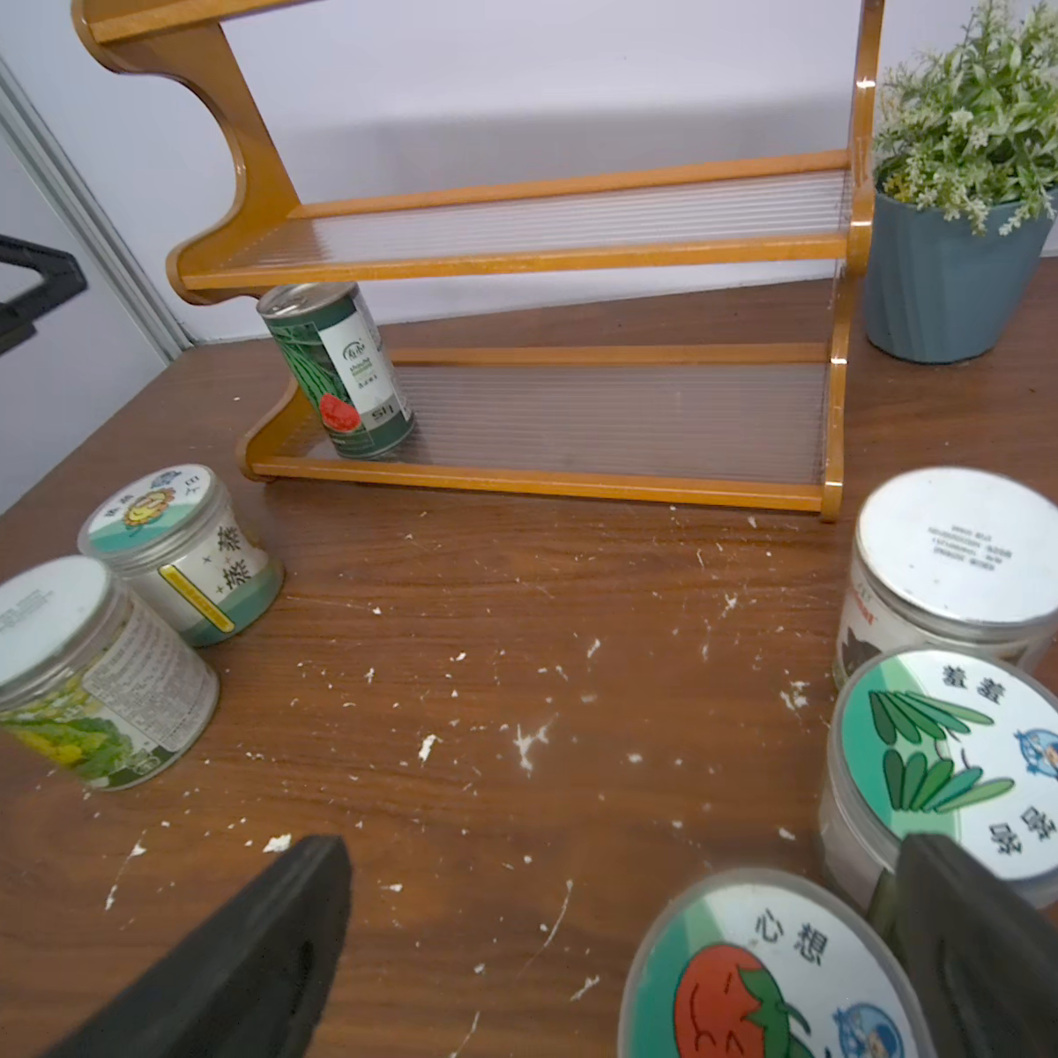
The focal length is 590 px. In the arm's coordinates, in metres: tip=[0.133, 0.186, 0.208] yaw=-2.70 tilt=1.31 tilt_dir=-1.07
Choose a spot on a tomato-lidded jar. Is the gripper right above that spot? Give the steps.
Tomato-lidded jar: pixel (759, 973)
Going straight down, the gripper lands at: (683, 1032)
Offset right in the image ~ 0.024 m
Offset up in the image ~ 0.013 m
Image right, in the arm's axes = (cos(yaw), sin(yaw)) = (cos(-2.70), sin(-2.70)) = (-0.904, -0.427)
Image up, in the arm's axes = (-sin(yaw), cos(yaw)) = (0.427, -0.904)
Move = offset right * image right + offset up * image up = 0.024 * (-0.904, -0.427) + 0.013 * (0.427, -0.904) = (-0.016, -0.022) m
Target = tip + move = (0.133, 0.186) + (-0.016, -0.022) = (0.117, 0.164) m
Distance to move = sqrt((-0.016)**2 + (-0.022)**2) = 0.027 m
Lined up (within 0.02 m)? 0.027 >= 0.02, so no
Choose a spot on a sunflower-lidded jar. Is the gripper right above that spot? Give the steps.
Sunflower-lidded jar: pixel (182, 556)
Going straight down, the gripper lands at: (683, 1032)
Offset right in the image ~ -0.291 m
Offset up in the image ~ 0.226 m
Image right, in the arm's axes = (cos(yaw), sin(yaw)) = (cos(-2.70), sin(-2.70)) = (-0.904, -0.427)
Image up, in the arm's axes = (-sin(yaw), cos(yaw)) = (0.427, -0.904)
Move = offset right * image right + offset up * image up = -0.291 * (-0.904, -0.427) + 0.226 * (0.427, -0.904) = (0.360, -0.080) m
Target = tip + move = (0.133, 0.186) + (0.360, -0.080) = (0.493, 0.106) m
Distance to move = sqrt(0.360**2 + (-0.080)**2) = 0.369 m
Lined up (within 0.02 m)? 0.369 >= 0.02, so no
